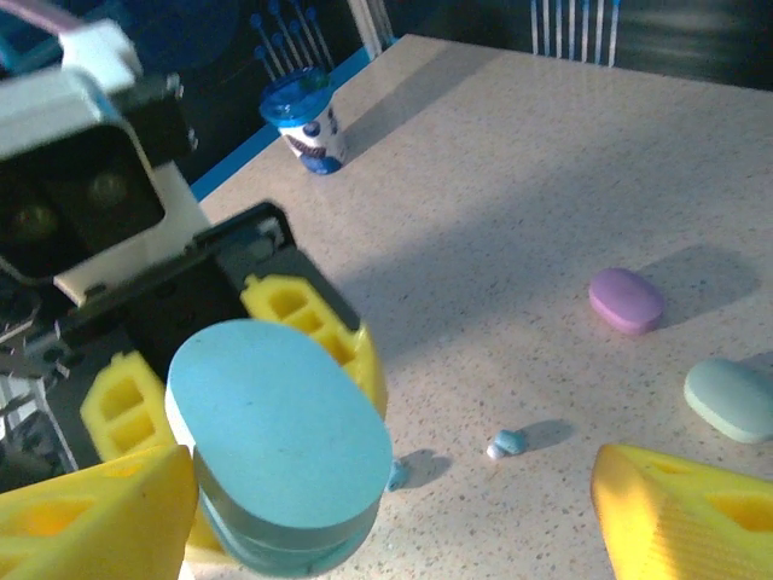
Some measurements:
<question>How far forward until the jaws are level with the pale teal case seen at (731, 400)?</question>
<answer>6.9 inches</answer>
<question>L/R offset to the purple case seen at (626, 300) from the tips?</question>
<answer>7.3 inches to the right</answer>
<question>Measure the sideways offset of the pale teal case seen at (731, 400) from the jaws.</question>
<answer>8.7 inches to the right</answer>
<question>Find the depth of the purple case seen at (626, 300).</question>
<answer>14.5 inches</answer>
